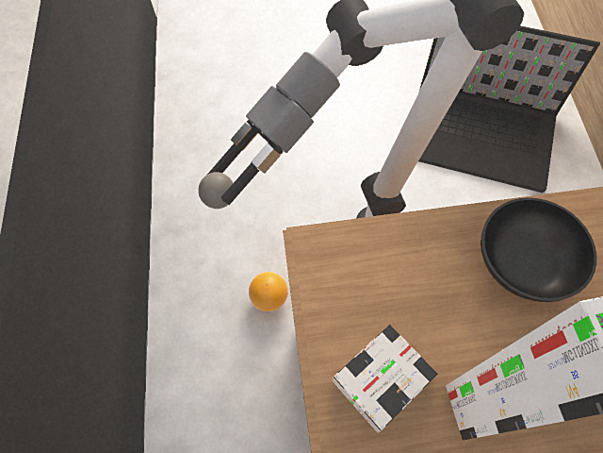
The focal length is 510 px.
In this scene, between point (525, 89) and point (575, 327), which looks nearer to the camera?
point (575, 327)

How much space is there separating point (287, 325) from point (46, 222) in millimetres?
502

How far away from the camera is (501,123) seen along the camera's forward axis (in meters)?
1.227

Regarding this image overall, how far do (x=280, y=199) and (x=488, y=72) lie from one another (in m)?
0.579

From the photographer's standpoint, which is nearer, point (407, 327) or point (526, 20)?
point (407, 327)

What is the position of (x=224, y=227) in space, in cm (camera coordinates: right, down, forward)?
(-17.2, 0.3, 113.4)

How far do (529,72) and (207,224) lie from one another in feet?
2.680

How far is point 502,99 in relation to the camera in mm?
1245

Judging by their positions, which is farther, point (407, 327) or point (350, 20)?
point (350, 20)

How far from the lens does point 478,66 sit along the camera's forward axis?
3.916 feet

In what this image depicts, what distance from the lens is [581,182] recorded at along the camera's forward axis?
116.6cm

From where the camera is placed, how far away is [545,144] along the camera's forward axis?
1199 mm

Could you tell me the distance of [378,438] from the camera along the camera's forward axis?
50.6 cm

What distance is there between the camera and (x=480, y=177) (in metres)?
1.177

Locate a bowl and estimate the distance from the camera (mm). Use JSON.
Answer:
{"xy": [538, 250], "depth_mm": 585}

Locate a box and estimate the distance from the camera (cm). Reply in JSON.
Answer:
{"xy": [383, 377], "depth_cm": 50.1}

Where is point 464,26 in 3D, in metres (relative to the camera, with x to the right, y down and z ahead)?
(0.195, -0.239, 0.605)

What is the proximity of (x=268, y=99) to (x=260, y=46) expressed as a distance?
673mm

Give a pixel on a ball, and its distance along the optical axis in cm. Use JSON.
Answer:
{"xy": [214, 190], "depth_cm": 75.6}

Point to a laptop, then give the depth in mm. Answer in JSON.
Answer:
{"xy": [510, 108], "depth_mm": 1247}

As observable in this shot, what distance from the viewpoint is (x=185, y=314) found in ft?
3.443
